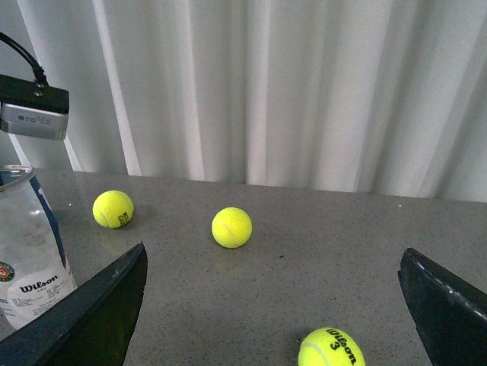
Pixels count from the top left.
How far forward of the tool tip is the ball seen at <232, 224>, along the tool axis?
It's 0.33 m.

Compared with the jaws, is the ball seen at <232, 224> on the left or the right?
Left, judging by the image.

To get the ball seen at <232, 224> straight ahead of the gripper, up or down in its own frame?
Go down.

